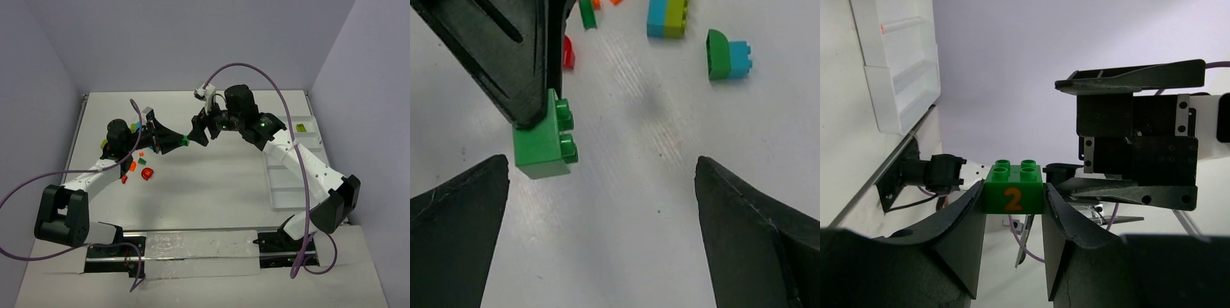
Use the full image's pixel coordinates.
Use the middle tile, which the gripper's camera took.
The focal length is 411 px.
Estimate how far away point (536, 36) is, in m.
0.17
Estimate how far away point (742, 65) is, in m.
0.43
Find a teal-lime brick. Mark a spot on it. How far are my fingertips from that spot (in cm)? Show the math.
Where the fingertips would meet: pixel (599, 165), depth ≈ 14.9 cm
Teal-lime brick: pixel (670, 4), depth ≈ 45.3 cm
Ahead = object depth - fingertip depth = 45.3 - 14.9 = 30.4 cm
Right of the fingertips ≈ 6.7 cm
Down from the fingertips ≈ -14.0 cm
Distance = sqrt(ahead^2 + right^2 + down^2) = sqrt(30.4^2 + 6.7^2 + (-14.0)^2) = 34.1 cm
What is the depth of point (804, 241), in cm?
7.3
